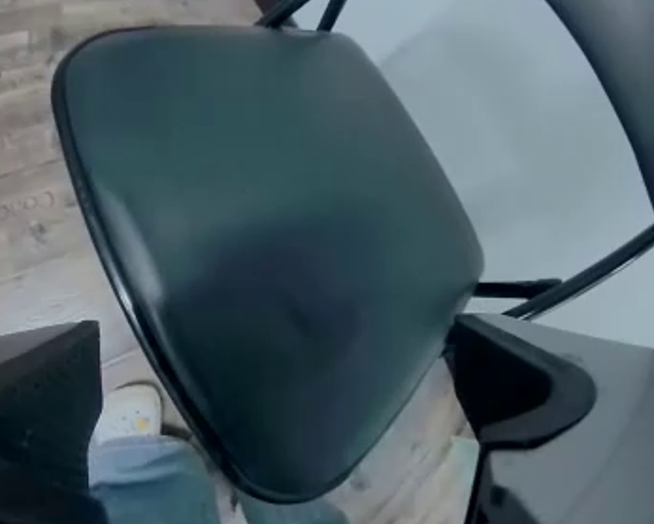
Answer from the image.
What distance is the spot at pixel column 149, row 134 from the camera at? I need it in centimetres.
About 14.3 centimetres.
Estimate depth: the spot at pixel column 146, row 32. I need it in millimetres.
Around 142 millimetres.
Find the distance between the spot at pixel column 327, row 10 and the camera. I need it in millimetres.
About 287 millimetres.
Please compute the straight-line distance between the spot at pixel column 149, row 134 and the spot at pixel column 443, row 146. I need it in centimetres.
66.4 centimetres or so.
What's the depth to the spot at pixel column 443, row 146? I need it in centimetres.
Estimated at 63.8 centimetres.
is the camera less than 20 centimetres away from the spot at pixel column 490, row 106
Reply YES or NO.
NO
